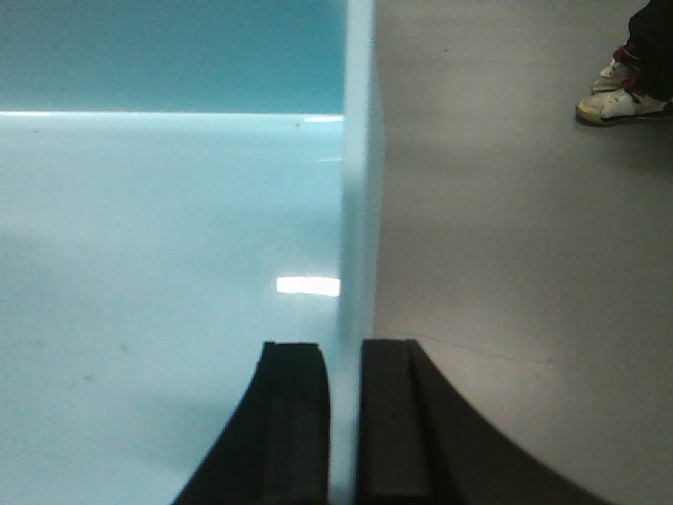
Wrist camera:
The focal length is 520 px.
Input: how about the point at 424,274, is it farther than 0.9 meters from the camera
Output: Yep
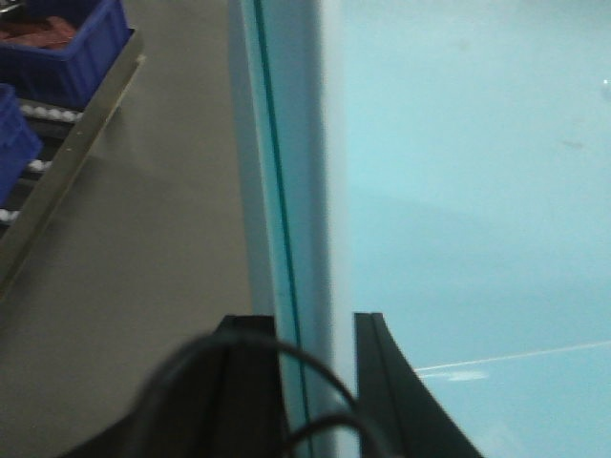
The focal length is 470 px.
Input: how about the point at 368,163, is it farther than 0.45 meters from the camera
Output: Nope
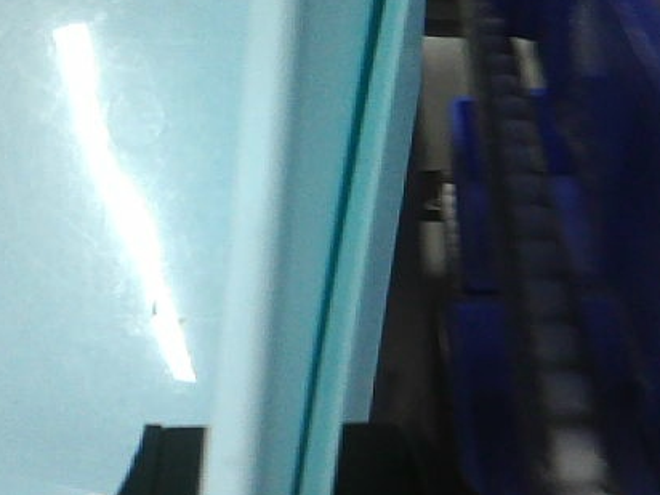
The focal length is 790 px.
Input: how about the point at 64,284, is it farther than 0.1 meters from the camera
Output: Yep
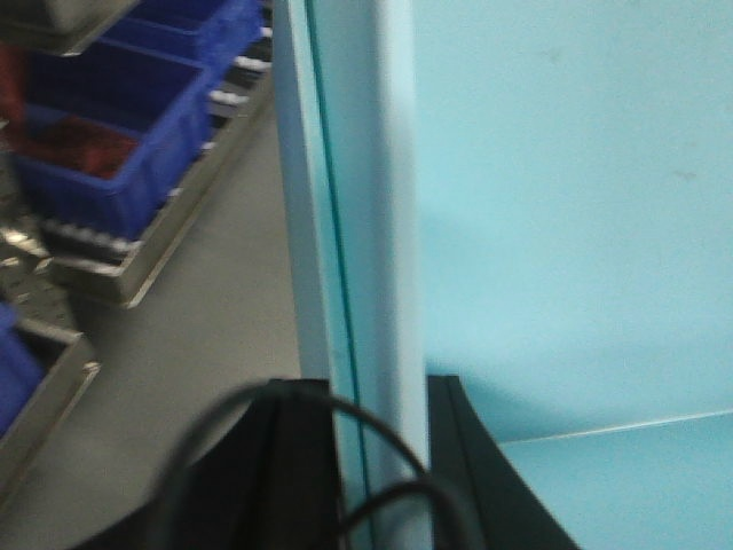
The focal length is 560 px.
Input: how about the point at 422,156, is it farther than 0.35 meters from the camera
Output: Nope
